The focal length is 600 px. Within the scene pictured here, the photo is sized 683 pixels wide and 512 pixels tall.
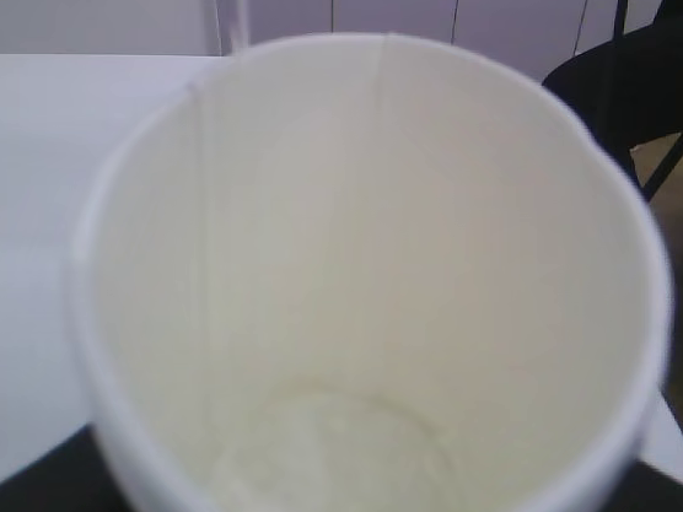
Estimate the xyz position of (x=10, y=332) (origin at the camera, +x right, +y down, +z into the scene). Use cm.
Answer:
(-14.0, 3.2, 25.5)

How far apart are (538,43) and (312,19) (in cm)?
66.2

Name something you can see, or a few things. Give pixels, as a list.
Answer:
- little water [329, 467]

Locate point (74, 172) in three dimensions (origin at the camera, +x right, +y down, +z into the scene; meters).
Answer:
(-0.163, -0.051, 0.364)

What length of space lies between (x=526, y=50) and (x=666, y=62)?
1.170 m

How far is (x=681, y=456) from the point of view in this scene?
8.51 inches

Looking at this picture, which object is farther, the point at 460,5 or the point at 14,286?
the point at 460,5

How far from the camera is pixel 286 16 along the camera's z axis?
1726mm

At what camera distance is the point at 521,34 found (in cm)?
174.5

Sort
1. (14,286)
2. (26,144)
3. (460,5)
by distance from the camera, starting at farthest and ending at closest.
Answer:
(460,5) > (26,144) > (14,286)

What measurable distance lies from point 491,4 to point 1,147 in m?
1.593

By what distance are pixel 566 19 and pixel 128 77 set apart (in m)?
1.565

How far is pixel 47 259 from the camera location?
11.65 inches

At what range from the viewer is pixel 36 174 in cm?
35.8

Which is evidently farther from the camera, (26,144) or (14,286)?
(26,144)

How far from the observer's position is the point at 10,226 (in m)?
0.315

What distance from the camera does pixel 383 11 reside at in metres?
1.715

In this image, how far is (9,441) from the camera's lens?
0.215 metres
